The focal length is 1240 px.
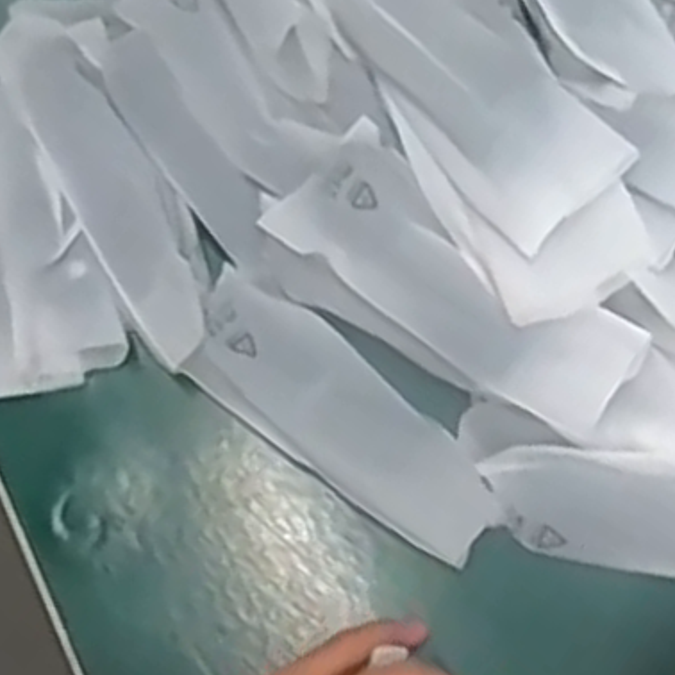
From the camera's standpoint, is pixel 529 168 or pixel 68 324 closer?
pixel 529 168

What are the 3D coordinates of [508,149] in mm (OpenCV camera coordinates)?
(63, -70, 456)

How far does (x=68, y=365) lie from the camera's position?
1.730ft

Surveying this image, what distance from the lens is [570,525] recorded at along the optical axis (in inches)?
19.37

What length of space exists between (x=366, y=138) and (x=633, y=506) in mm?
185

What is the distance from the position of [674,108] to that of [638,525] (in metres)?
0.164

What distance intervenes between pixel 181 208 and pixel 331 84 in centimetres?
8.5

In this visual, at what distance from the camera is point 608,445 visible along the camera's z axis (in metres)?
0.493

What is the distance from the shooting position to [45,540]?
1.711ft

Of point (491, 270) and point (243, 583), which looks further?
point (243, 583)

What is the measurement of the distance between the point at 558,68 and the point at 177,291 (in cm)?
18.0

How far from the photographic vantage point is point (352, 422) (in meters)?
0.513

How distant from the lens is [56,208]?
0.525 meters

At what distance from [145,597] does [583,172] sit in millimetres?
245

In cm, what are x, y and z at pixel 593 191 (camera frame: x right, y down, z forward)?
(9.4, -5.3, 44.8)

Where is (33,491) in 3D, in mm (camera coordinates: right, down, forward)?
(-125, 63, 525)

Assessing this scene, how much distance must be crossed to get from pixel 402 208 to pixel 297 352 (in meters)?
0.078

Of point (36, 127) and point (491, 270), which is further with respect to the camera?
point (36, 127)

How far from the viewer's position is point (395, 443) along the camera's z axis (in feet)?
1.672

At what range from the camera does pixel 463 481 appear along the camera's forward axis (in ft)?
1.649

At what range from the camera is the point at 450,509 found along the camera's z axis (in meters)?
0.503
